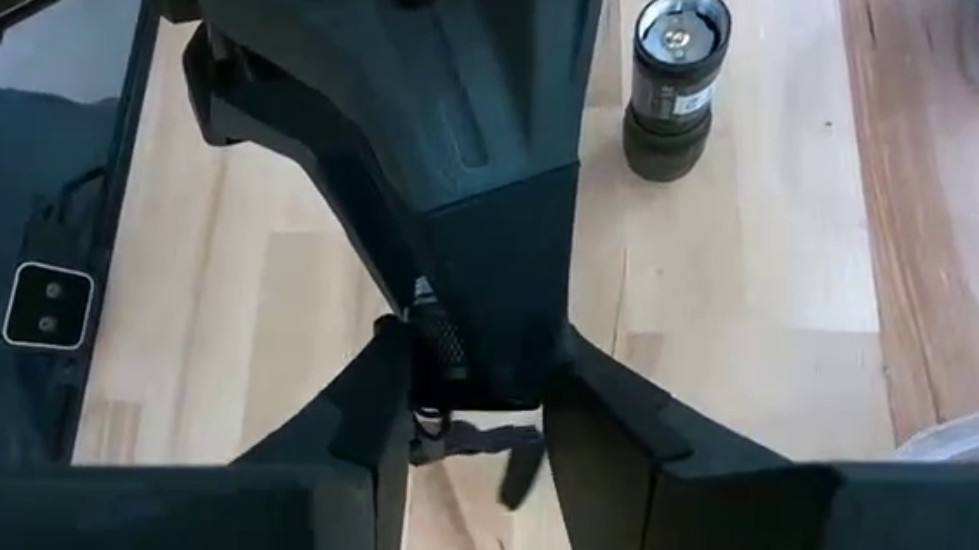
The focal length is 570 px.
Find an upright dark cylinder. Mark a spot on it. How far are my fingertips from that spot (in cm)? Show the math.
Where the fingertips would meet: pixel (492, 355), depth ≈ 10.9 cm
Upright dark cylinder: pixel (673, 75), depth ≈ 17.9 cm
Forward = object depth − fingertip depth = 17.9 − 10.9 = 7.0 cm
Right of the fingertips ≈ 6.5 cm
Down from the fingertips ≈ -7.7 cm
Straight-line distance = √(forward² + right² + down²) = √(7.0² + 6.5² + (-7.7)²) = 12.3 cm
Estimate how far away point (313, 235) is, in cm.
30.1
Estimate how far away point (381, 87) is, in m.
0.074
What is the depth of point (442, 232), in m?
0.080
